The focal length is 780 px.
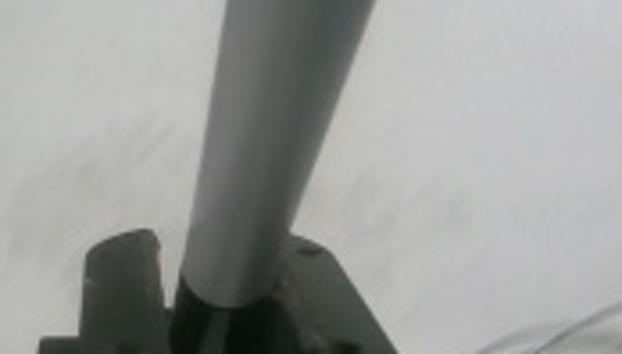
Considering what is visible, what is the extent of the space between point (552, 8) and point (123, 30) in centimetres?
16.9

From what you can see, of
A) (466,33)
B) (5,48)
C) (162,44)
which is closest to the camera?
(466,33)

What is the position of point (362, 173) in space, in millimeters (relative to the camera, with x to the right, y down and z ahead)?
(14, -1, 245)

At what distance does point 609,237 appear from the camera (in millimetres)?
206

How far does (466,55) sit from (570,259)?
0.240 feet

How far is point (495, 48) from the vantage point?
0.248 m

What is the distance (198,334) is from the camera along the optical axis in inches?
3.48

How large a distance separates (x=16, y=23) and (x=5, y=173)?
9.3cm

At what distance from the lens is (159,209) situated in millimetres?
272

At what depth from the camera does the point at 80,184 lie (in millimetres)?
296

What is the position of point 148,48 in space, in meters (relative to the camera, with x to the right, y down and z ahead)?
(-0.067, -0.053, 0.317)

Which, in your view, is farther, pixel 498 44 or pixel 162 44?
pixel 162 44

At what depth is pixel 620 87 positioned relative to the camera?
0.226 m

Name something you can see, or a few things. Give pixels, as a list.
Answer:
- marker (291, 55)

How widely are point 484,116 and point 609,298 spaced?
6.3 centimetres

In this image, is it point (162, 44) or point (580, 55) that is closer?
point (580, 55)

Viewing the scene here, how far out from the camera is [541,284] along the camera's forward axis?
20.6cm

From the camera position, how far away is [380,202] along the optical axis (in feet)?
0.777
